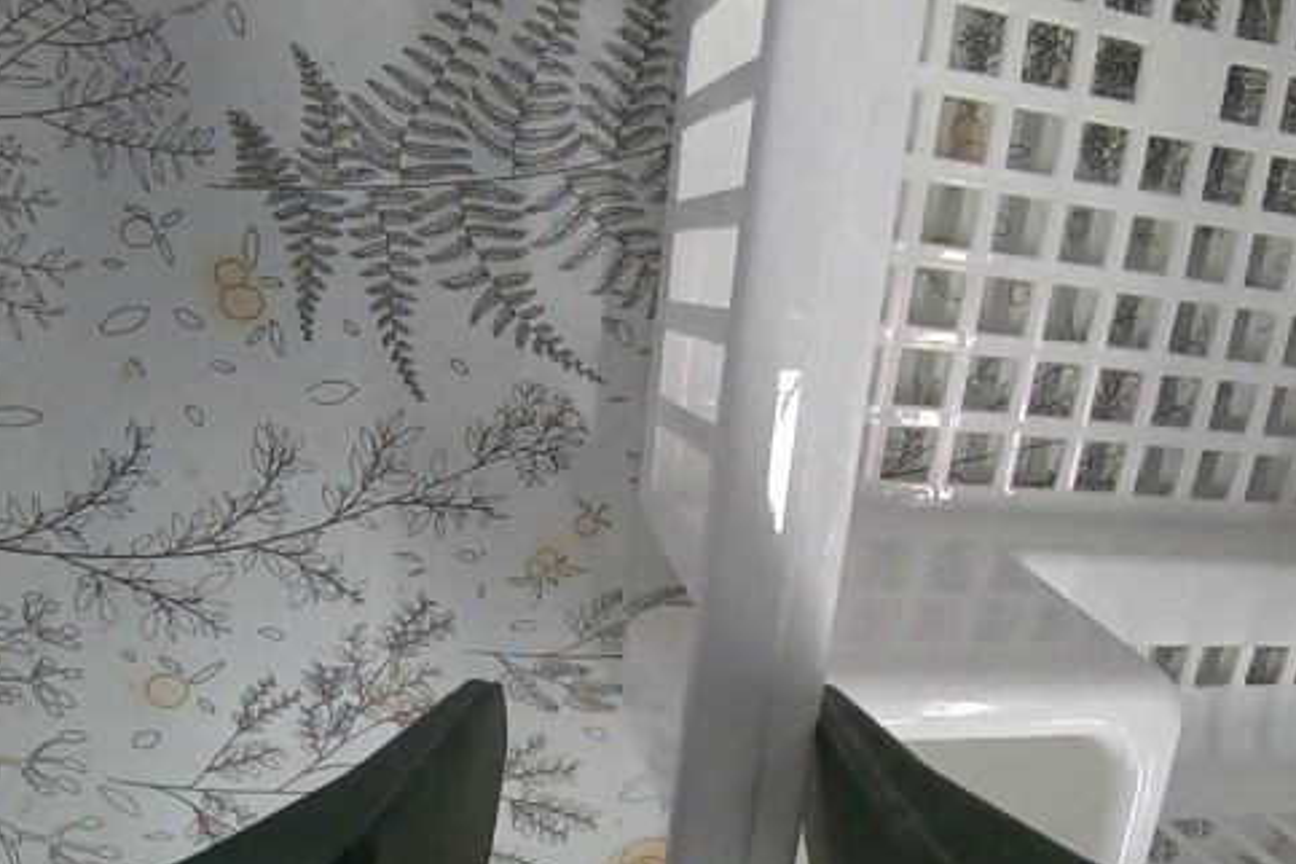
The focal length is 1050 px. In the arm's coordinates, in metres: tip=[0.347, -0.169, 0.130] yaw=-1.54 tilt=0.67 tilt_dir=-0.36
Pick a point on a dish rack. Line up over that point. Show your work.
Dish rack: pixel (1090, 240)
Where the gripper would land: (647, 702)
Offset right in the picture ≈ 0.148 m
Offset up in the picture ≈ 0.068 m
Picture right, in the arm's axes = (cos(yaw), sin(yaw)) = (cos(-1.54), sin(-1.54)) = (0.031, -1.000)
Picture up, in the arm's axes = (-sin(yaw), cos(yaw)) = (1.000, 0.031)
Move = offset right × picture right + offset up × picture up = 0.148 × (0.031, -1.000) + 0.068 × (1.000, 0.031) = (0.073, -0.146) m
Goal = tip + move = (0.347, -0.169) + (0.073, -0.146) = (0.420, -0.315) m
Distance to move = √(0.073² + (-0.146)²) = 0.163 m
Lined up before the move (within 0.02 m)? 0.163 ≥ 0.02, so no
